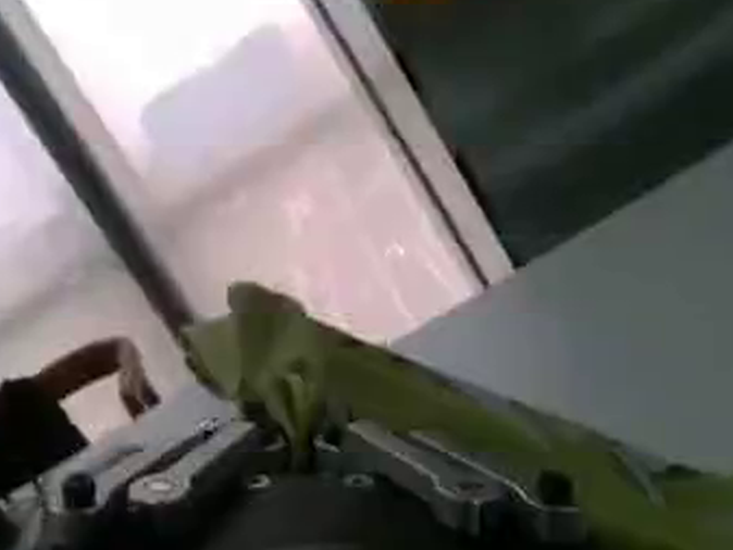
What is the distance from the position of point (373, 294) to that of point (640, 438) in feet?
4.73

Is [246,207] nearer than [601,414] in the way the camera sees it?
No

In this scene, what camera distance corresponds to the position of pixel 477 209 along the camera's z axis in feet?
3.58

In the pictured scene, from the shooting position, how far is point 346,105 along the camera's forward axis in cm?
169.1

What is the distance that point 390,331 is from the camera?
73.92 inches

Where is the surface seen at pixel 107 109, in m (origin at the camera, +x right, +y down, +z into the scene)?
(-0.633, -0.405, 1.665)

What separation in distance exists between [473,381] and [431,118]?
1.943ft

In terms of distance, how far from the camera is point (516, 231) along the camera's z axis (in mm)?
1575

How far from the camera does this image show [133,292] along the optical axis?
1814mm

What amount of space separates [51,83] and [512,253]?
1.19m

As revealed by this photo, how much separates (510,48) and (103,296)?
1149 mm

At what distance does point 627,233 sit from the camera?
2.014 ft

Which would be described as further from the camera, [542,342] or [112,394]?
[112,394]

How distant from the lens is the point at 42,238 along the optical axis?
5.741 ft

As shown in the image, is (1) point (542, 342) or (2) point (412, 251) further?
(2) point (412, 251)

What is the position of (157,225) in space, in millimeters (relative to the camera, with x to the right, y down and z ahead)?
(-531, -127, 1762)

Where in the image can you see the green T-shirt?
(294, 372)

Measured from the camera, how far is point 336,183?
1752 millimetres
